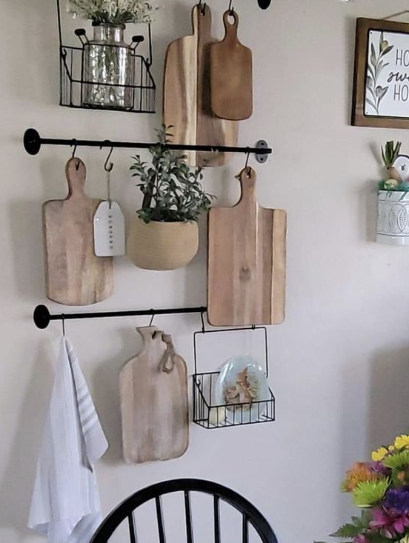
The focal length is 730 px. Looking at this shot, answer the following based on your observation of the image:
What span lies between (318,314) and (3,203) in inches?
39.2

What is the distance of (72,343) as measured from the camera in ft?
6.42

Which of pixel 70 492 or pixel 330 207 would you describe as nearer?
pixel 70 492

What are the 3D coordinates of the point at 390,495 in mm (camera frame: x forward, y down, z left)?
(984, 308, -256)

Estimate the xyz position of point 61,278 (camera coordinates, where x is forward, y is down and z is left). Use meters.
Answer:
(1.88, 0.02, 0.37)

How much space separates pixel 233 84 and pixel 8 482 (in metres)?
1.23

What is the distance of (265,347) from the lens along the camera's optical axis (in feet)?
7.18

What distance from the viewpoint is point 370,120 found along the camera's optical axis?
222 centimetres

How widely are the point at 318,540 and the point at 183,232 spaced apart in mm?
1119

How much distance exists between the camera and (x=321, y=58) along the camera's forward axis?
2.15 meters

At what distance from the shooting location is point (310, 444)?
2282mm

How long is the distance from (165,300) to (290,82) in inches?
28.9

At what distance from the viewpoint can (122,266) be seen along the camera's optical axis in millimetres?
1991

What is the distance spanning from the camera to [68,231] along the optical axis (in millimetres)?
1878

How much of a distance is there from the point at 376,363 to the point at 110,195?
3.40ft

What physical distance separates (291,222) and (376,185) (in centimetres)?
32

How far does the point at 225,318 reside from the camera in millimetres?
2061

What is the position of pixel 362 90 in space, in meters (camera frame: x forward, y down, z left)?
(2.19, -0.55, -0.48)

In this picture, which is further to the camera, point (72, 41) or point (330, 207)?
point (330, 207)

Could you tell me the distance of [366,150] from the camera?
2246 millimetres
